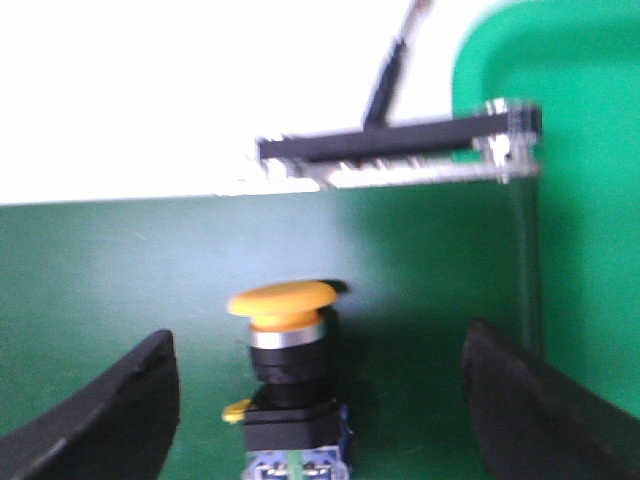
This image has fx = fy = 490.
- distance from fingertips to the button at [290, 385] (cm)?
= 5.9
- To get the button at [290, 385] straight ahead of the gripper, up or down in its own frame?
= down
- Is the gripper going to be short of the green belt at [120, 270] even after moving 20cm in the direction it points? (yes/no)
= No.
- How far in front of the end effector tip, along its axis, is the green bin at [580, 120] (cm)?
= 14.5
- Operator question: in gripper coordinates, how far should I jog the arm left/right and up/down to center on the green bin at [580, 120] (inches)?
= 4.8 right, 1.4 up
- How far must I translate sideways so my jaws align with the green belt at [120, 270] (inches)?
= 3.3 left
